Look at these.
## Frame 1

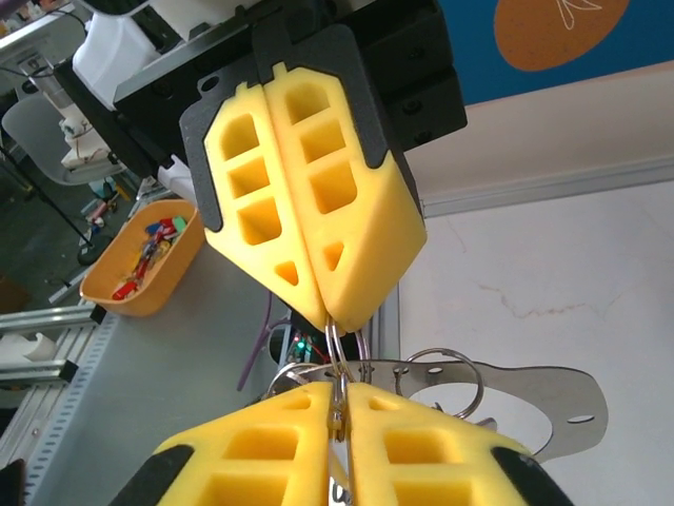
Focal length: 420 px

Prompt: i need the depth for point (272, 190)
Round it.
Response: Approximately 10 cm.

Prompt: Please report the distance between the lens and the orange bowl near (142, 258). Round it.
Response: Around 82 cm.

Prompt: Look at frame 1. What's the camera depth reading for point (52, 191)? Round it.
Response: Roughly 302 cm.

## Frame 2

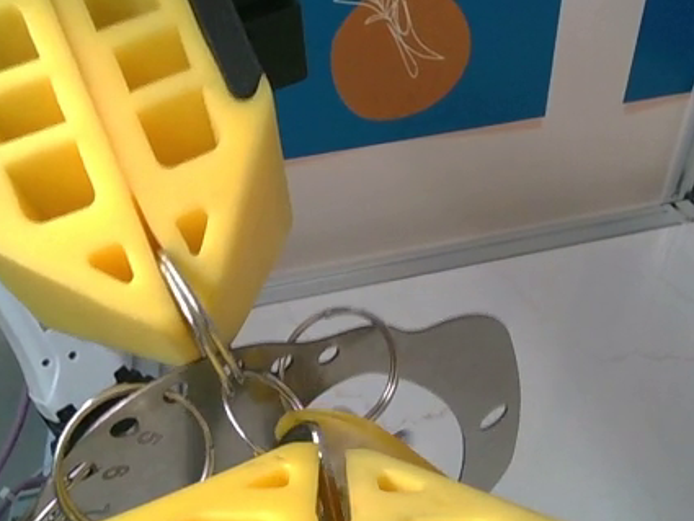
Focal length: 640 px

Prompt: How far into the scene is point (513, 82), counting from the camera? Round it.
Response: Somewhere near 77 cm.

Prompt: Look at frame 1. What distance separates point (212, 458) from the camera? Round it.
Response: It's about 6 cm away.

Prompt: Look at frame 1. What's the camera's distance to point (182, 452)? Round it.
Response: It's roughly 6 cm from the lens.

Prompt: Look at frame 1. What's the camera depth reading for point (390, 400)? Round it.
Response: Roughly 8 cm from the viewpoint.

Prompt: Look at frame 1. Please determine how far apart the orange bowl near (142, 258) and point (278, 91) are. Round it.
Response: Around 81 cm, point to point.

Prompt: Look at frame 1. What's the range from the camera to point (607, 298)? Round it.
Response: 51 cm, roughly.

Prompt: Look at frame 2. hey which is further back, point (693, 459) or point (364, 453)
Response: Point (693, 459) lies farther out.

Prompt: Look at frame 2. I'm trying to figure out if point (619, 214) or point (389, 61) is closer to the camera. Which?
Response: Going with point (389, 61).

